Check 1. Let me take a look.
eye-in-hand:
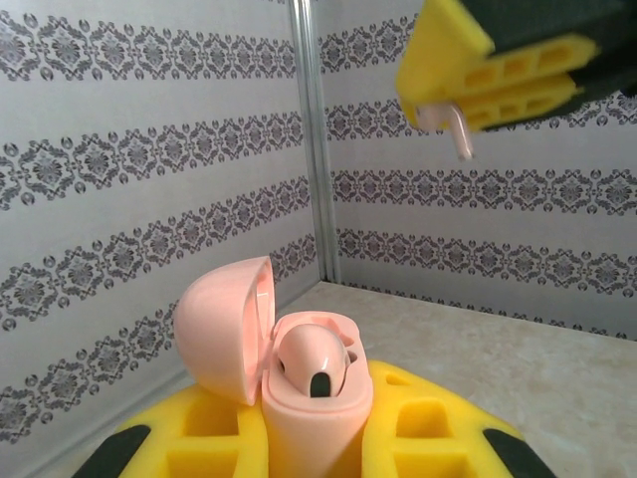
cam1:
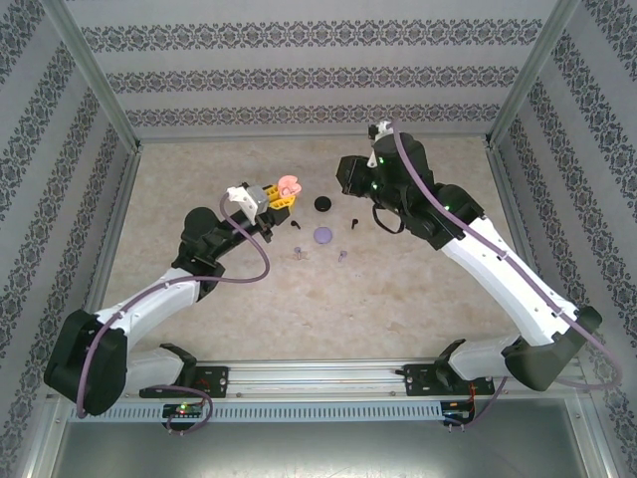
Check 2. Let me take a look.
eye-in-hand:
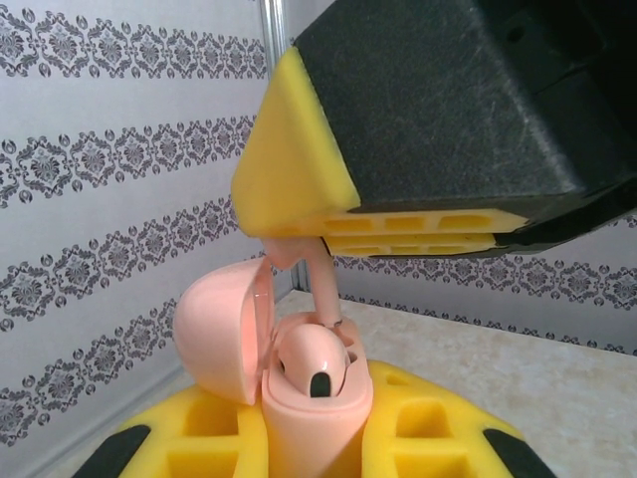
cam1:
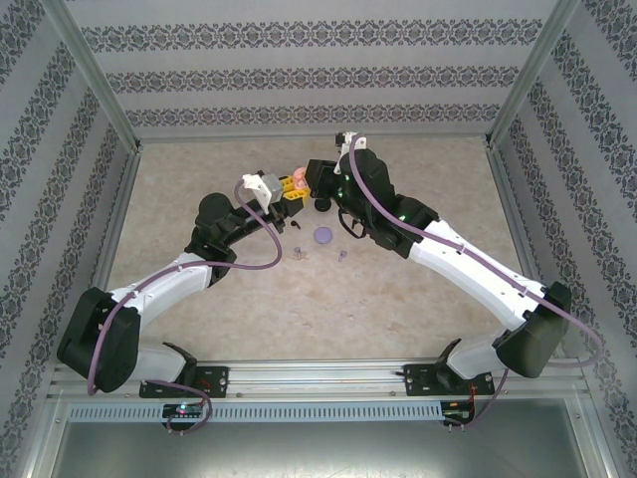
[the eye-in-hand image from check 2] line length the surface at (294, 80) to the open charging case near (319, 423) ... 60 mm
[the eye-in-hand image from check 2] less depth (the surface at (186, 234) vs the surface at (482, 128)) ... The surface at (482, 128)
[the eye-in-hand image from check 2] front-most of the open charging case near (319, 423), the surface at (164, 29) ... The open charging case near (319, 423)
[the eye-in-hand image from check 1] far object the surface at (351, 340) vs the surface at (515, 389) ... The surface at (515, 389)
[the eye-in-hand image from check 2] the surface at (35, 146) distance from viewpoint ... 446 mm
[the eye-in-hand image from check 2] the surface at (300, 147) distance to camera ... 71 mm
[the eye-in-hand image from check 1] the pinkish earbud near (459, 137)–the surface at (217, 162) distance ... 568 mm
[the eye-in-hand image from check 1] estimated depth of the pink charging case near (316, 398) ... 64 mm
